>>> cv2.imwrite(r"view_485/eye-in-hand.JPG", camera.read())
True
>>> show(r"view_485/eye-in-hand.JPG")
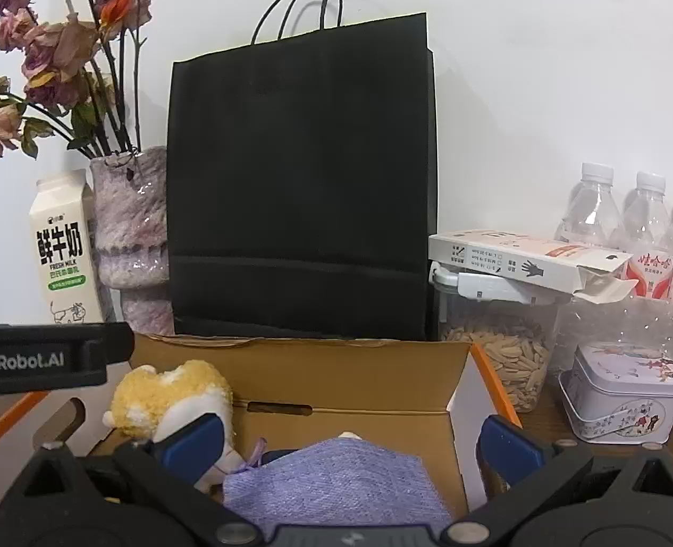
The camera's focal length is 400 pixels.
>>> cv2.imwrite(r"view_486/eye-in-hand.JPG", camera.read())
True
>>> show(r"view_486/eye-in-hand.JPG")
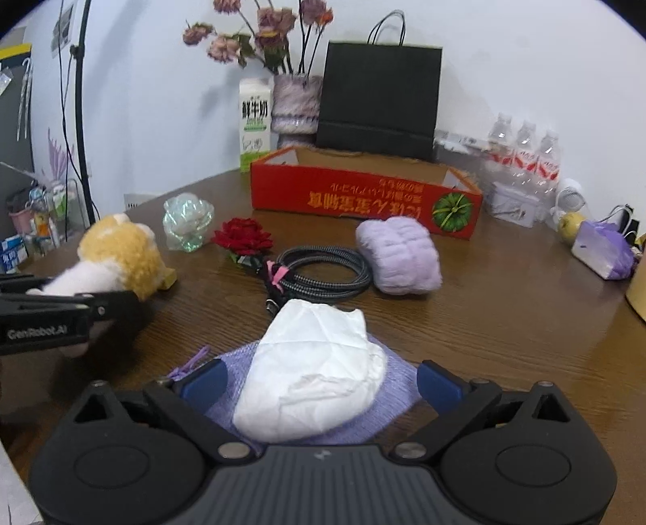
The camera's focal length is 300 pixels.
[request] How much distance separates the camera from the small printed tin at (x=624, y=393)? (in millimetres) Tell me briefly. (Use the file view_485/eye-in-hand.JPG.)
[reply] Roughly 236 millimeters.
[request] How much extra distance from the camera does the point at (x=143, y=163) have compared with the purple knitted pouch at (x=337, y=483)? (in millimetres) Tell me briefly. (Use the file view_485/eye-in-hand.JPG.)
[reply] Close to 168 millimeters.
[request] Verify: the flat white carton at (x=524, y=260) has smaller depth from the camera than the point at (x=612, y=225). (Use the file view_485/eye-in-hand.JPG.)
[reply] yes
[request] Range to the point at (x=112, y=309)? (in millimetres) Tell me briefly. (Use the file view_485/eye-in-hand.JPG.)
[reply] Roughly 428 millimeters from the viewpoint.
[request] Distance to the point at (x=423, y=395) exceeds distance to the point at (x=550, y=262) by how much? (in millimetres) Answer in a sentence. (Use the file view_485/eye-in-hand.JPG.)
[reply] The point at (x=423, y=395) is 66 millimeters farther back.
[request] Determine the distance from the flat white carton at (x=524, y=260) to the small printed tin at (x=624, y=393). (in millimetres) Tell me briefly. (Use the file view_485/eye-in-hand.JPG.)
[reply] 136 millimeters
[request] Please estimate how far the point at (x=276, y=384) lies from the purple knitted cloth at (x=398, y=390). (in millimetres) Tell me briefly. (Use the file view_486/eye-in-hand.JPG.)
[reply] Estimated: 70 millimeters.
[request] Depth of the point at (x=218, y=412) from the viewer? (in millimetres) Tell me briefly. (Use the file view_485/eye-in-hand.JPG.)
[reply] Approximately 254 millimeters.
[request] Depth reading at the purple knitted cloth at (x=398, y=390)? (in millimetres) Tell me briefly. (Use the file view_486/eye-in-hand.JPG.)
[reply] 164 millimeters, roughly.
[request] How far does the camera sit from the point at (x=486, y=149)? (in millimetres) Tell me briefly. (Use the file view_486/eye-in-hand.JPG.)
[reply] 456 millimeters.
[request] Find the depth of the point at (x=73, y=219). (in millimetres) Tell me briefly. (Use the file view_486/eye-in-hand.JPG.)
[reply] Somewhere near 1332 millimeters.
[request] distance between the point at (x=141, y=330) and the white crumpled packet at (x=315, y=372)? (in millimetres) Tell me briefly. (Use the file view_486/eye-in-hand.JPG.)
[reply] Close to 140 millimeters.
